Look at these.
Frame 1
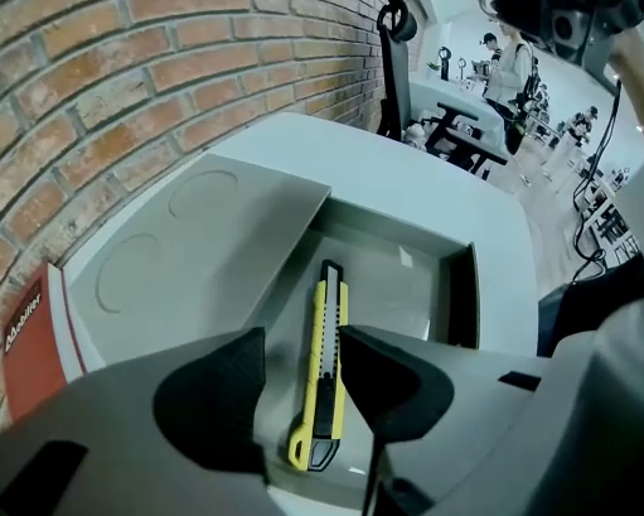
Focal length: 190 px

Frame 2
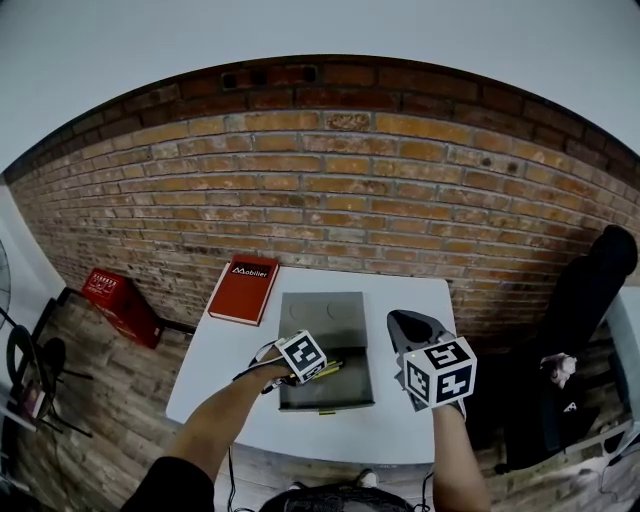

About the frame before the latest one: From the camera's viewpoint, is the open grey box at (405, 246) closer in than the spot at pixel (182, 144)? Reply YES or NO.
YES

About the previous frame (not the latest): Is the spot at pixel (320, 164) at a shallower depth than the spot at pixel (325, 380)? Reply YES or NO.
NO

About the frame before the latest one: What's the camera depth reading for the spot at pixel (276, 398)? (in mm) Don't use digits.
one hundred twenty-eight millimetres

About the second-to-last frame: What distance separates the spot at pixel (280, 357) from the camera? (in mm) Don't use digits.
one hundred forty-three millimetres

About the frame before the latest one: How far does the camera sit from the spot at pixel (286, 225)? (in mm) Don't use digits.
one hundred forty-nine millimetres

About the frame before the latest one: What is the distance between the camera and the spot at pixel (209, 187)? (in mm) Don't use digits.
one hundred sixty-eight millimetres

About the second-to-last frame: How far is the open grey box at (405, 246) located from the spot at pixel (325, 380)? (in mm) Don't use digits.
one hundred fifty-four millimetres

